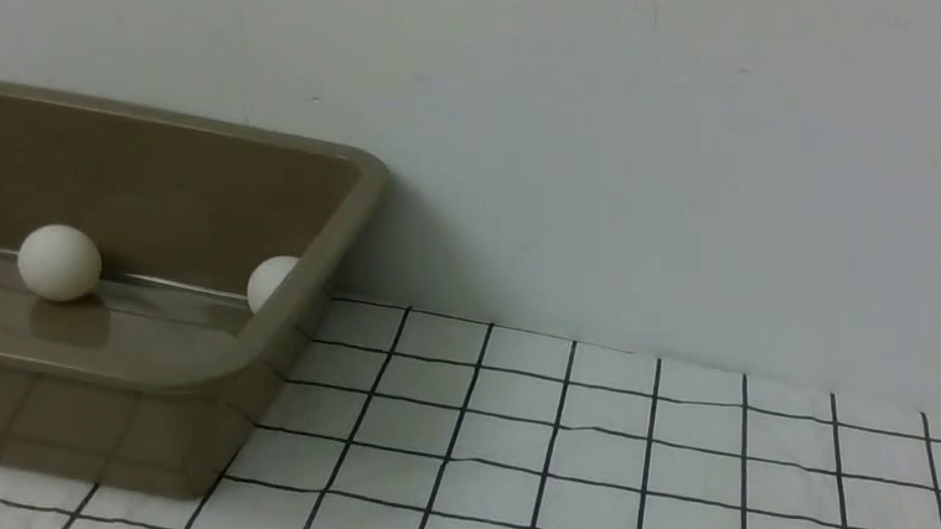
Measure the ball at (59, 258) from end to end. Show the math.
Physical size: about 3.9 cm
Edge pixels: (59, 224), (59, 300)
Apparent size = 300 - 224 = 76 px
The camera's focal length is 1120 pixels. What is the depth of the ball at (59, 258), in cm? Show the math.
Distance from the camera = focal length * physical size / apparent size = 1120 * 3.9 / 76 = 57.5 cm
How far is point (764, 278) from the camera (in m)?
0.591
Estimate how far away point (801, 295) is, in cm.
59.2
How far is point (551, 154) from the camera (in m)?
0.574
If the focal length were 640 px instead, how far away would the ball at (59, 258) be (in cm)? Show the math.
Distance from the camera = focal length * physical size / apparent size = 640 * 3.9 / 76 = 32.8 cm
